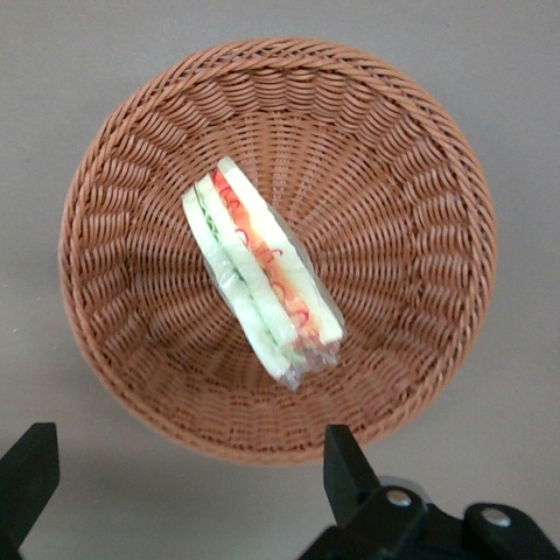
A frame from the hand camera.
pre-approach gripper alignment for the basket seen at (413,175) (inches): 6 to the right and 4 up
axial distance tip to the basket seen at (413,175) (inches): 7
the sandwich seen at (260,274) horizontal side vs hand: right
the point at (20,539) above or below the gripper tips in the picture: below
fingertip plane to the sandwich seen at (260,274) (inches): 4
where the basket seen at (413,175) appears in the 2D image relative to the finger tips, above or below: above
